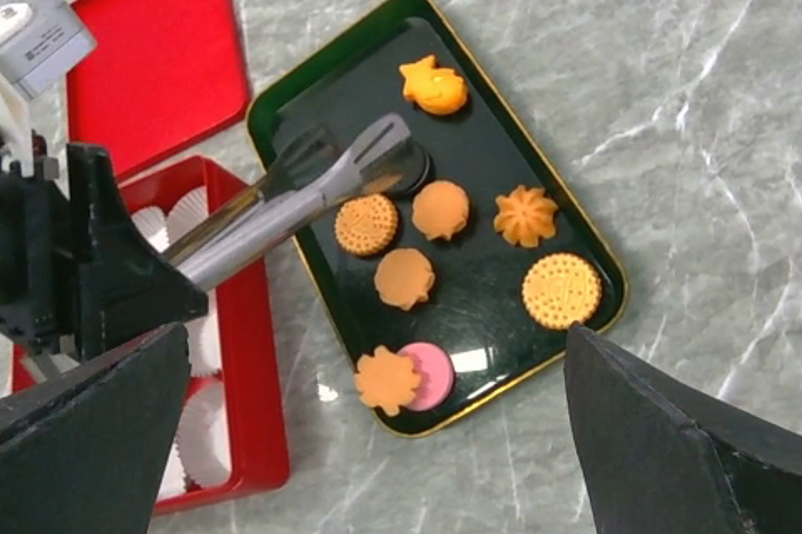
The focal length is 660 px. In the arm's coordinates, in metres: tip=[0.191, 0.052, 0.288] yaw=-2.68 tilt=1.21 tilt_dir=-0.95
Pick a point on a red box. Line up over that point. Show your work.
Red box: pixel (246, 337)
Where the gripper would land: (574, 419)
Error right in the image: about -0.215 m
Error up in the image: about 0.059 m
Image right, in the arm's axes = (cos(yaw), sin(yaw)) = (cos(-2.68), sin(-2.68)) = (-0.895, -0.445)
Image up, in the arm's axes = (-sin(yaw), cos(yaw)) = (0.445, -0.895)
Move = error right * image right + error up * image up = -0.215 * (-0.895, -0.445) + 0.059 * (0.445, -0.895) = (0.219, 0.043) m
New position = tip + move = (0.191, 0.052) + (0.219, 0.043) = (0.410, 0.095) m
Distance to move = sqrt(0.219^2 + 0.043^2) = 0.223 m
Lined up before the move (within 0.02 m)? 0.223 >= 0.02, so no
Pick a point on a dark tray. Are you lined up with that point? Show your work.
Dark tray: pixel (480, 147)
Where the gripper would land: (574, 419)
Error right in the image: about -0.051 m
Error up in the image: about 0.193 m
Image right, in the arm's axes = (cos(yaw), sin(yaw)) = (cos(-2.68), sin(-2.68)) = (-0.895, -0.445)
Image up, in the arm's axes = (-sin(yaw), cos(yaw)) = (0.445, -0.895)
Move = error right * image right + error up * image up = -0.051 * (-0.895, -0.445) + 0.193 * (0.445, -0.895) = (0.132, -0.150) m
New position = tip + move = (0.191, 0.052) + (0.132, -0.150) = (0.323, -0.098) m
Distance to move = sqrt(0.132^2 + (-0.150)^2) = 0.200 m
Lined up (within 0.02 m)? 0.200 >= 0.02, so no
